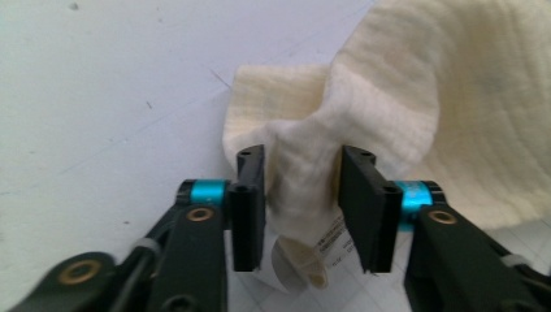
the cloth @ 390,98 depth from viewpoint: 12.6 cm.
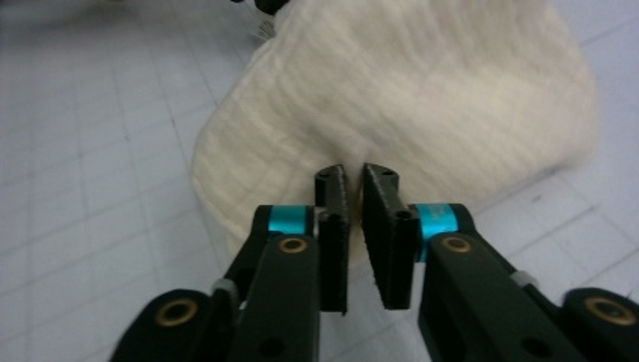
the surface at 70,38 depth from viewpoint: 22.4 cm.
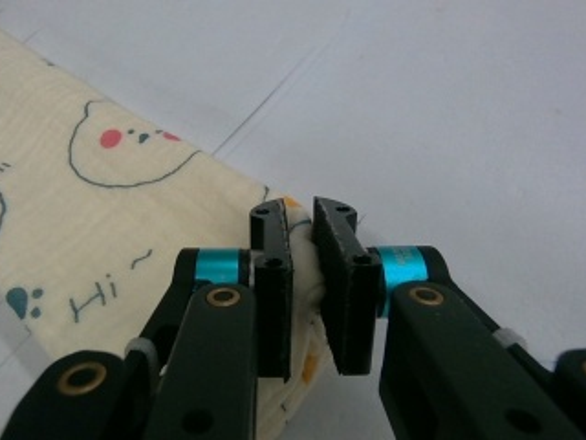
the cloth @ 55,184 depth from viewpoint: 12.6 cm.
